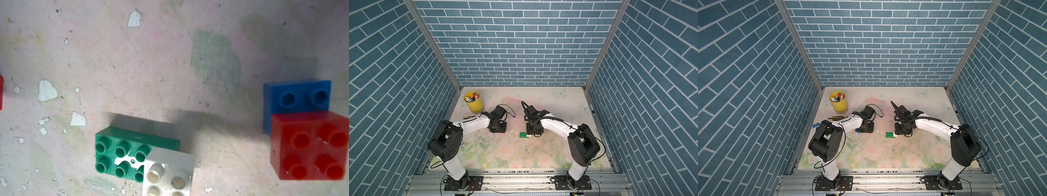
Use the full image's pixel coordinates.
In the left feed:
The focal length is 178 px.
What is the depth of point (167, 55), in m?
0.132
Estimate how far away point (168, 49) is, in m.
0.131
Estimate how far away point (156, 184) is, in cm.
11.2
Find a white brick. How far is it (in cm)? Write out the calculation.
Pixel: (168, 180)
Endpoints: (143, 177), (191, 183)
Apparent size = sqrt((191 - 143)^2 + (183 - 177)^2) = 48 px
Real size: about 3.0 cm
Distance from the camera = focal length * real size / apparent size = 178 * 3.0 / 48 = 11.1 cm
